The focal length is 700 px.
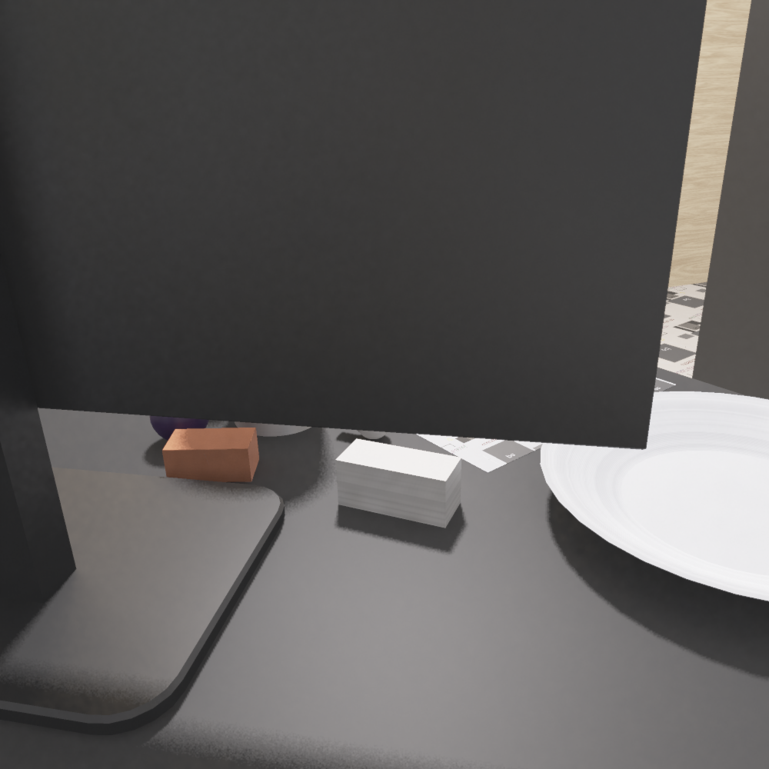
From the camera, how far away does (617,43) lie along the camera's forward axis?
21.3cm

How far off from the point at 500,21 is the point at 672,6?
0.05 metres

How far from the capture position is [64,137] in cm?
26.0

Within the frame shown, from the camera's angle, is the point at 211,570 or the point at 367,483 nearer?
the point at 211,570

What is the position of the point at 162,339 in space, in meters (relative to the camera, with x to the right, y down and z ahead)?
(-0.090, -0.018, 0.285)

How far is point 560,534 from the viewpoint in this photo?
37.6 centimetres

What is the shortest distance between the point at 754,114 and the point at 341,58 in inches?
55.55

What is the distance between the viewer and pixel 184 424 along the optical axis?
1.526 feet

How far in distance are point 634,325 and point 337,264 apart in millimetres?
108

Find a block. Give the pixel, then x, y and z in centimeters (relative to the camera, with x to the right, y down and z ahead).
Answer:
(399, 481), at (0.8, 5.3, 38.5)

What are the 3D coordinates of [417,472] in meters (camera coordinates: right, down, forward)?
(0.018, 0.048, 0.381)

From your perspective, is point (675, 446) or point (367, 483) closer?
point (367, 483)

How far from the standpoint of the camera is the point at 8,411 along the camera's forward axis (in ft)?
0.96

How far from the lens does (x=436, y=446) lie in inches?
18.53

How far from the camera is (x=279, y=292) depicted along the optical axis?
0.27m

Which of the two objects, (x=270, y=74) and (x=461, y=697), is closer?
(x=270, y=74)

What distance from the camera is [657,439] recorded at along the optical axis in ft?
1.49

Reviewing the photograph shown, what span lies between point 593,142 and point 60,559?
291 mm
